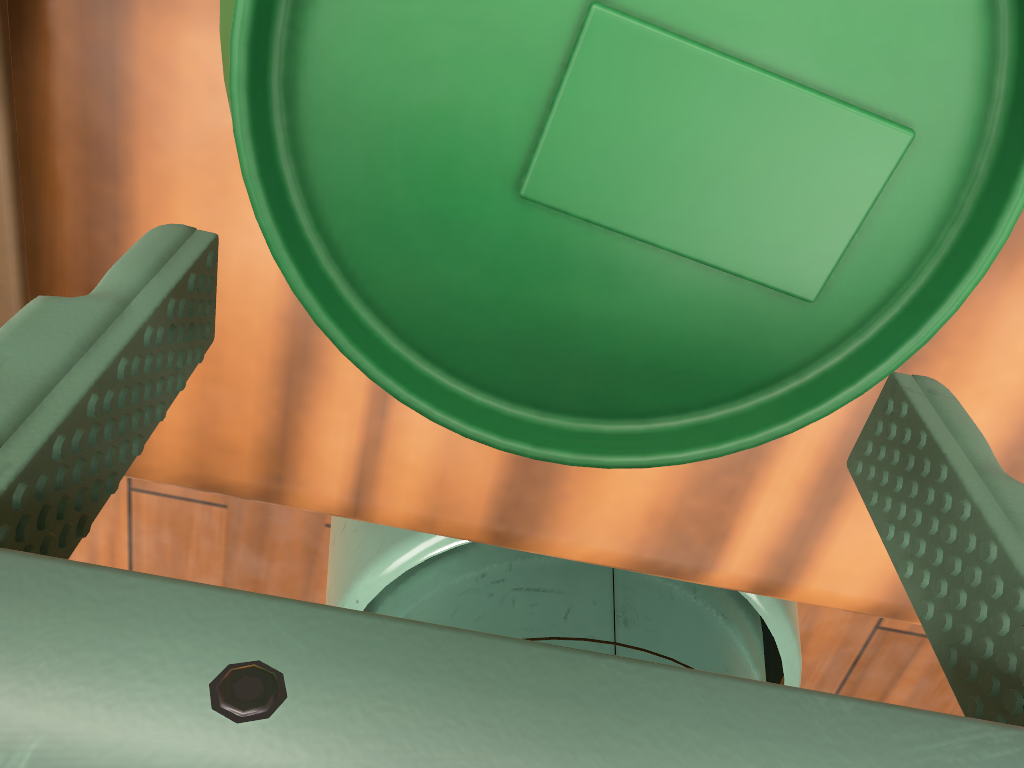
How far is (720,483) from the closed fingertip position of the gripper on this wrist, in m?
0.092

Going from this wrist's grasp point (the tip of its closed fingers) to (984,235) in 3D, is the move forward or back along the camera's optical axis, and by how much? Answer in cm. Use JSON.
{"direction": "back", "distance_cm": 8.8}

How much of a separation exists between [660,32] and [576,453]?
0.108ft

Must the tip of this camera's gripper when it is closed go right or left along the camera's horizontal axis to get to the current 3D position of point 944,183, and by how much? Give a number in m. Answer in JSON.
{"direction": "right", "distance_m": 0.024}

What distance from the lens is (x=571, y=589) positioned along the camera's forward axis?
19.58 inches

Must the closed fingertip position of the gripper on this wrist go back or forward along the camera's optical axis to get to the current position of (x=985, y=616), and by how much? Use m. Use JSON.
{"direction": "back", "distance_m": 0.038}

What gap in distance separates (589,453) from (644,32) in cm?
3.3

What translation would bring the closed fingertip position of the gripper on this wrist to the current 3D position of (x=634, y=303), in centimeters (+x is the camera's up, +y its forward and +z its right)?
(0.1, -8.2, 0.3)

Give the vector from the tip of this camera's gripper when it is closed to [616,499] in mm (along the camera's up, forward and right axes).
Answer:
(-34, 78, 20)

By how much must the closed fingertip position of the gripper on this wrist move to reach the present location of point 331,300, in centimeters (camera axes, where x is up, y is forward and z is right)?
(0.1, -8.2, -2.0)

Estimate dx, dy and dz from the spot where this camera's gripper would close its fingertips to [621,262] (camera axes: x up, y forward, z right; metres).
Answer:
(0.004, -0.084, 0.002)

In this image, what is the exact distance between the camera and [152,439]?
0.742 feet

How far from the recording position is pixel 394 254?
6.9 cm

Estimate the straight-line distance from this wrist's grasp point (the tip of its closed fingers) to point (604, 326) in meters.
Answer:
0.081

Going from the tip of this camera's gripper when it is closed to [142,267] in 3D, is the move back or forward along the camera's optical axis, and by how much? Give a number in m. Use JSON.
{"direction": "back", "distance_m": 0.025}

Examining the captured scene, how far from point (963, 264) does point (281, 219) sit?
0.049 metres

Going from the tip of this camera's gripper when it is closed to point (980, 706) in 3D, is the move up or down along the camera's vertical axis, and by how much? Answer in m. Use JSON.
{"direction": "down", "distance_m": 0.045}

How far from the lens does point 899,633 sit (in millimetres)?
1284

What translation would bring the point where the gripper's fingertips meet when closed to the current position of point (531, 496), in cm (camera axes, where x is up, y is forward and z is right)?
(-3.3, 7.9, -0.2)

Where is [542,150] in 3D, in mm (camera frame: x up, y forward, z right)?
(16, 63, 2)
